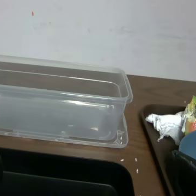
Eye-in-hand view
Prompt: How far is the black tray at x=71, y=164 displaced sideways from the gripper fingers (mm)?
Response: 15 mm to the left or so.

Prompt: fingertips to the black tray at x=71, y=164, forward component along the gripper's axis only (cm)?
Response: Looks like 11.2 cm.

